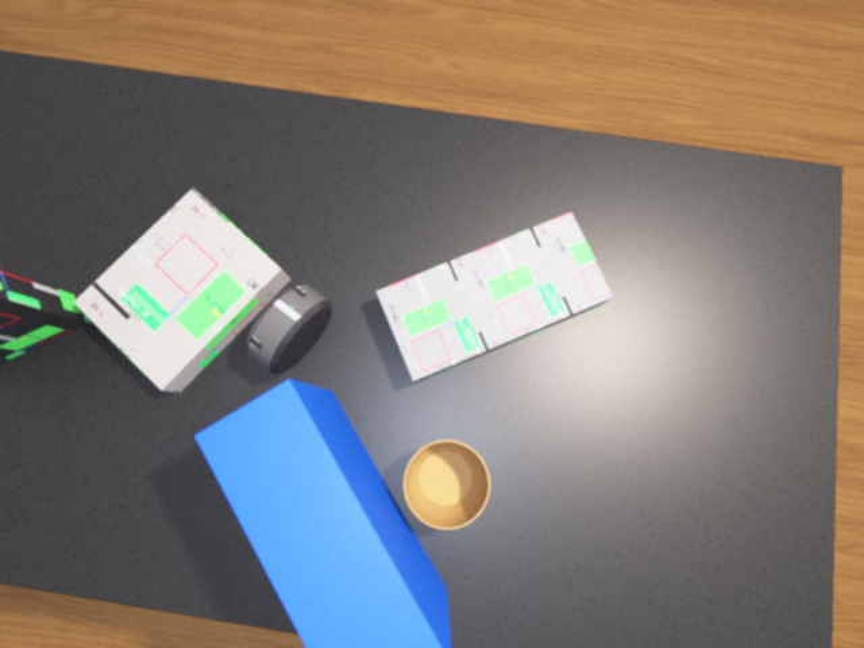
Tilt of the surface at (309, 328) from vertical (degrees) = 0
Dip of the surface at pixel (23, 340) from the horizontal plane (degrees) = 90
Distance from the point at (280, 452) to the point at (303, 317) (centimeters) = 14
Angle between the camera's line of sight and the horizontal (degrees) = 80
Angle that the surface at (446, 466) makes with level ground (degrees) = 0
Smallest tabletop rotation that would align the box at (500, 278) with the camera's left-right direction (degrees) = 23
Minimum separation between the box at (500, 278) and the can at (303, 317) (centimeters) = 4
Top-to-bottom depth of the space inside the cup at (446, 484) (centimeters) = 5
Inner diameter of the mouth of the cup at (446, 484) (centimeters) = 7
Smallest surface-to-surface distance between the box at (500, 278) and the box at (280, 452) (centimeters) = 7
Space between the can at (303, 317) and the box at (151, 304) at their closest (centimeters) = 3
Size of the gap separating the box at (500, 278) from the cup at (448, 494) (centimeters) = 6
